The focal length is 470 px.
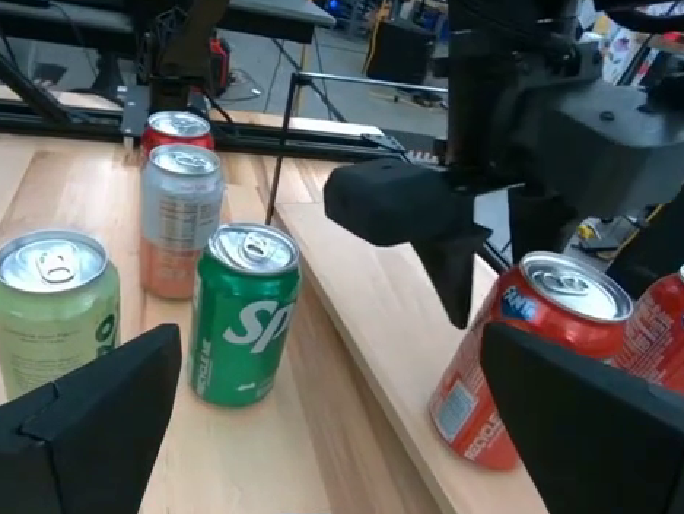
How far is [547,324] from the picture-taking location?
0.225 meters

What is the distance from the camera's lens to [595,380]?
7.8 centimetres

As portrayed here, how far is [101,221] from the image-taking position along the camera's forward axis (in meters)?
0.470

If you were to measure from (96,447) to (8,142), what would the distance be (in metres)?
0.642

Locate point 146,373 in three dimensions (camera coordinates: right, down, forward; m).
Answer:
(-0.036, 0.021, 0.082)

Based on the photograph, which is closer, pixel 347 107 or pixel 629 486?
pixel 629 486

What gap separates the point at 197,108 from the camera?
67.8cm

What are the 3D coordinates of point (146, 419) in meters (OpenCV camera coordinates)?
(-0.036, 0.030, 0.083)

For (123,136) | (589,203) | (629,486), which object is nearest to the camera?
(629,486)

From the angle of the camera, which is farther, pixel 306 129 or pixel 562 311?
pixel 306 129

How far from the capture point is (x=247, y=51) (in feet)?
11.399

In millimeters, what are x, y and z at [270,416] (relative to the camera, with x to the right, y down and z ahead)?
(-52, 115, 334)

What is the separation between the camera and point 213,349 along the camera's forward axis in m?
0.294

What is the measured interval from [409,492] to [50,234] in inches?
10.79

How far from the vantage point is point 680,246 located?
80.77 inches

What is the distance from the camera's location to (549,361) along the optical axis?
0.087 metres

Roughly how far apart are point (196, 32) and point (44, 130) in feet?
0.824

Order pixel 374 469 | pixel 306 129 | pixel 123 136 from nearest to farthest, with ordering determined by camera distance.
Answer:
pixel 374 469 → pixel 123 136 → pixel 306 129

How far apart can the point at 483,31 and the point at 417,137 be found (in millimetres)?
3392

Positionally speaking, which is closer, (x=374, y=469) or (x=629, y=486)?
(x=629, y=486)

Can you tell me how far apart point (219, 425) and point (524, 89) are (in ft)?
0.893

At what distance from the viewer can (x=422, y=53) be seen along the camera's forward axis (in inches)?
170.46

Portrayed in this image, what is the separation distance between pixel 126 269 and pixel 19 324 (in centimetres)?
20.9
